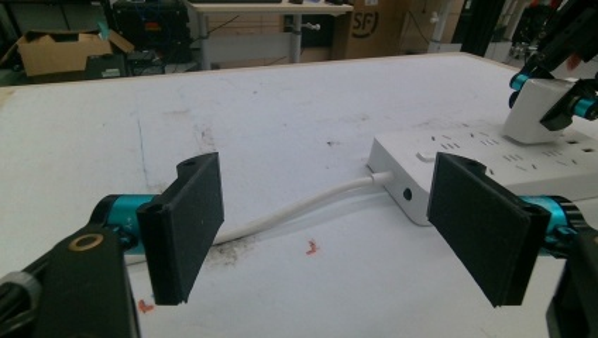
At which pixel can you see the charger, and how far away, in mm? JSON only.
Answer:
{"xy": [531, 107], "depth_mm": 258}

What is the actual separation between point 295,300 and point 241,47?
1927mm

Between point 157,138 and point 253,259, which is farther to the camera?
point 157,138

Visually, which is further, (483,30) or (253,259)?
(483,30)

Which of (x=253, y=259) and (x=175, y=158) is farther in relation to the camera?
(x=175, y=158)

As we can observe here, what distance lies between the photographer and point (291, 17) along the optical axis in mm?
2148

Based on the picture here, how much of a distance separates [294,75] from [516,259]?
17.61 inches

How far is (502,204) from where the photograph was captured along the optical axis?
74 mm

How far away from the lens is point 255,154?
285 millimetres

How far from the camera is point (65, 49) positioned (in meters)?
1.880

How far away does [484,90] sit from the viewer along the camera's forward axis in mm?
477

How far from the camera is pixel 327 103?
15.49 inches

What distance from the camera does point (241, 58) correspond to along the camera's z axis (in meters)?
1.910

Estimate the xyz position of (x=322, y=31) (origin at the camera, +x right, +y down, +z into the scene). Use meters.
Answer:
(0.199, -1.193, 2.649)

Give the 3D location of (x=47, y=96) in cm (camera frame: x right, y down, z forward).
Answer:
(-30.3, -8.7, 36.5)

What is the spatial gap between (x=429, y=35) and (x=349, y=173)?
261.9cm

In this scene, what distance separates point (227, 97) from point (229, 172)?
16.5cm

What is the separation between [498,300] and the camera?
7.5cm
